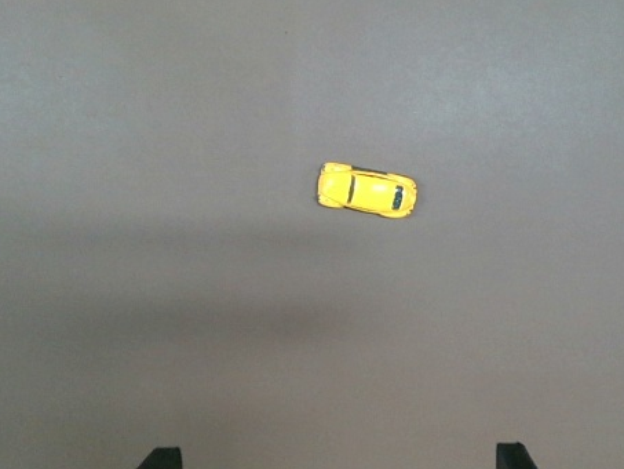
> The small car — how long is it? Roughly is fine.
4 inches
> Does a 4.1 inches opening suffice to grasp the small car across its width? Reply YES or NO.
YES
